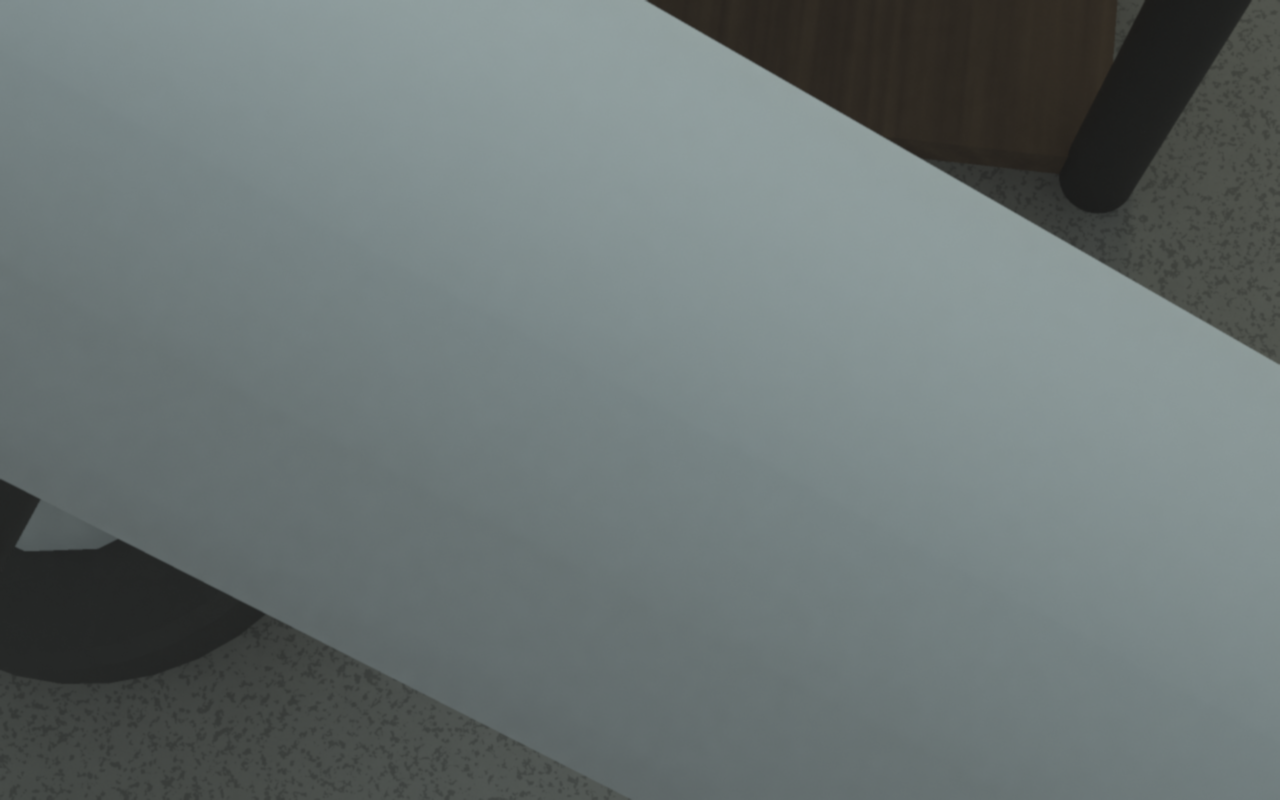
In this image, the depth of the spot at (291,233) is roughly 7.3 inches.
Measured from the camera, the spot at (856,421) is 7.7 inches away.
In camera coordinates, the spot at (554,0) has a depth of 8.0 inches.
From the lens, the spot at (218,480) is about 7.7 inches away.
Comparing the spot at (663,0) and the spot at (91,158), the smaller distance from the camera belongs to the spot at (91,158).
The scene depth at the spot at (457,54) is 7.6 inches.
